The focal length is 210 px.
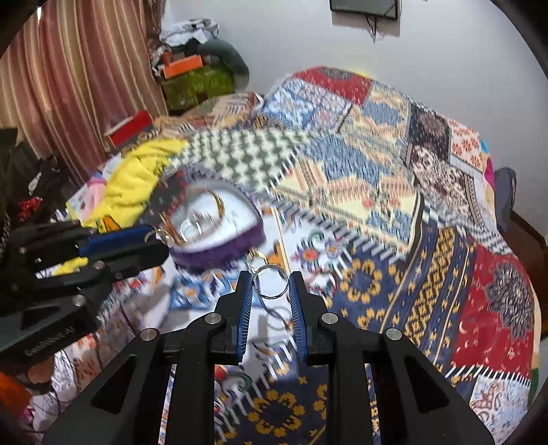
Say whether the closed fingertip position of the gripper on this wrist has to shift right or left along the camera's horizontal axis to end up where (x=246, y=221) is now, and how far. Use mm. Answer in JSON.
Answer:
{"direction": "left", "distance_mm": 22}

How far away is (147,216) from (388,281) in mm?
312

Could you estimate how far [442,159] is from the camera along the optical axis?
38.9cm

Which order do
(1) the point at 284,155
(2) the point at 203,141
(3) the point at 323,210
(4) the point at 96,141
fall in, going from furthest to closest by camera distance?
(4) the point at 96,141, (2) the point at 203,141, (1) the point at 284,155, (3) the point at 323,210

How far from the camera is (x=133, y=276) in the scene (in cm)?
10.3

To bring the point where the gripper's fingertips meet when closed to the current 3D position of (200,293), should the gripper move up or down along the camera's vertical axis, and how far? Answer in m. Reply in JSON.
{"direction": "down", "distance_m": 0.026}

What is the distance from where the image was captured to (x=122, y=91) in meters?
1.128

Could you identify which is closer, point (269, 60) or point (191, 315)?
point (191, 315)

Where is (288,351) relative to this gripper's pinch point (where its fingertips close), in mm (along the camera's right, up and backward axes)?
(16, -66, -22)

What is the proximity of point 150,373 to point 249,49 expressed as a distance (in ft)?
5.919

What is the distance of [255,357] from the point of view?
0.148 m

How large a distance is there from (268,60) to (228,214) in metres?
1.573

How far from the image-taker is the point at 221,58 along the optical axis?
117.2cm

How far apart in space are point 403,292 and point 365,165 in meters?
0.162

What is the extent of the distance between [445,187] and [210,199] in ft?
1.608

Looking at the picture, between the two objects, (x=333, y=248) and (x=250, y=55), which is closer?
(x=333, y=248)

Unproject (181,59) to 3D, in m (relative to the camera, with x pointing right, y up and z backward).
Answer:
(-0.594, 1.155, -1.035)

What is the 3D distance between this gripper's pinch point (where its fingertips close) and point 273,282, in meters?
0.063

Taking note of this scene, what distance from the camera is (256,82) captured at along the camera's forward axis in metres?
1.420

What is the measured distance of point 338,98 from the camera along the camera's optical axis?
509mm

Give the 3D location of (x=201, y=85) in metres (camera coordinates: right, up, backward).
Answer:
(-0.473, 1.020, -1.227)

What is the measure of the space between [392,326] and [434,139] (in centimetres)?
54.2

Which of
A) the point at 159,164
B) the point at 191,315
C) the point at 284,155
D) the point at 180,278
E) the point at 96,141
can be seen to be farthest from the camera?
the point at 96,141

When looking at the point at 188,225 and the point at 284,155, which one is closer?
the point at 188,225

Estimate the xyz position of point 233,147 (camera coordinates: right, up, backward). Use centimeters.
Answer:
(-4.8, 11.3, -28.5)

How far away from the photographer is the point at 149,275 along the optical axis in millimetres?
202

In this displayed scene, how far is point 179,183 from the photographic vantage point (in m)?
0.282
